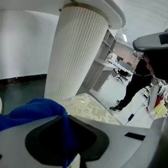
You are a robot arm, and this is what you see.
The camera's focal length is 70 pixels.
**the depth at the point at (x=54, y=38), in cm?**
29.0 cm

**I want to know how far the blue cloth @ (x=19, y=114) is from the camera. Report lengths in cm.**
7.2 cm

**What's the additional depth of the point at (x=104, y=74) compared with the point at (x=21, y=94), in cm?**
109.2 cm

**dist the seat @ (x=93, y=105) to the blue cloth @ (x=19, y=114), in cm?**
16.6 cm

